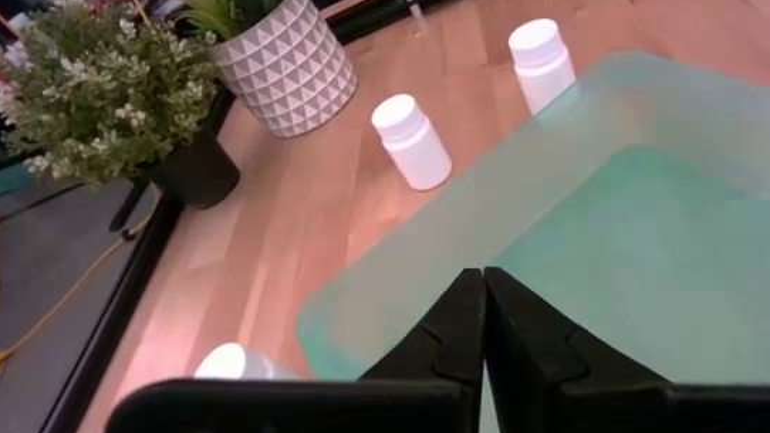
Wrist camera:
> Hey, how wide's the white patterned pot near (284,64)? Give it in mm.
120 mm
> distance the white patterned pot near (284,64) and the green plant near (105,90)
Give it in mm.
157 mm
